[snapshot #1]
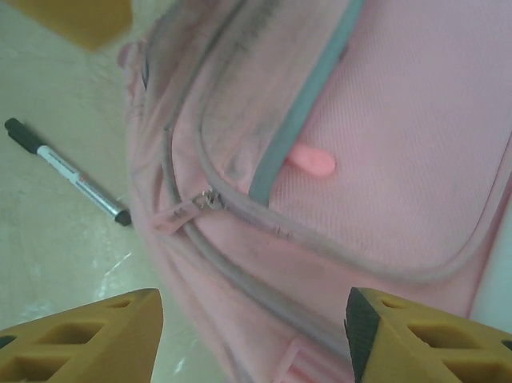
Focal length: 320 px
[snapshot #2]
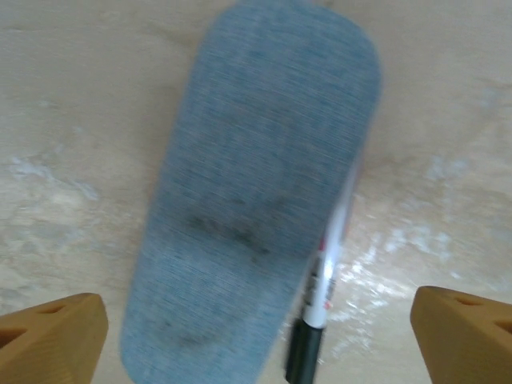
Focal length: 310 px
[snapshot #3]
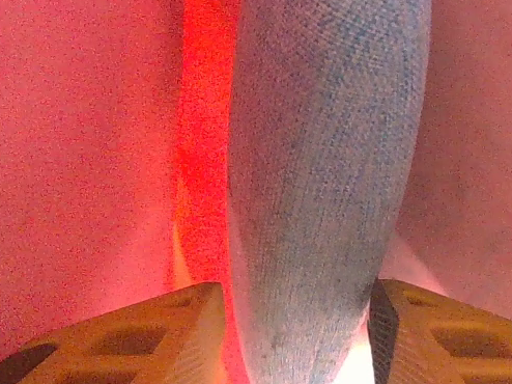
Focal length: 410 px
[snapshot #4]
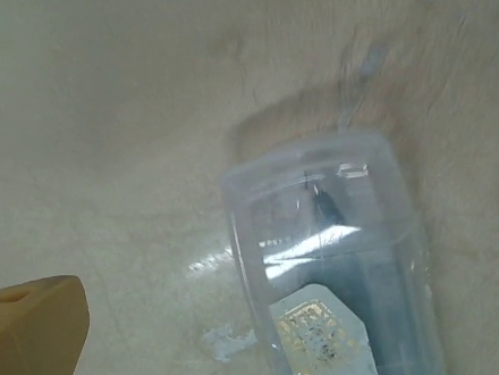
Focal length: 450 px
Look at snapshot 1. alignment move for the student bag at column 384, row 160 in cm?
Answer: Right 6.3 centimeters, then up 1.6 centimeters.
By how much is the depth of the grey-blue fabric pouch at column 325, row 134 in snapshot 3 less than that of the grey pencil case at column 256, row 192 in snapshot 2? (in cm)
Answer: 2.7 centimeters.
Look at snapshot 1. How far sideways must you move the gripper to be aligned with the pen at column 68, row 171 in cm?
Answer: Left 15.0 centimeters.
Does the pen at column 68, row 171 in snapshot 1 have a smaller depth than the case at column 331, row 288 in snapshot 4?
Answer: No.
